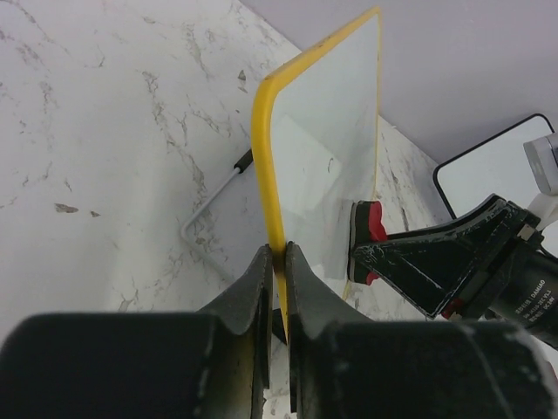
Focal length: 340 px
am i left of the small dark scribble at (x=61, y=207)
Options: No | Yes
No
Tell me how much farther the gripper must advance to line up with the small dark scribble at (x=61, y=207).
Options: 5 centimetres | 10 centimetres
5 centimetres
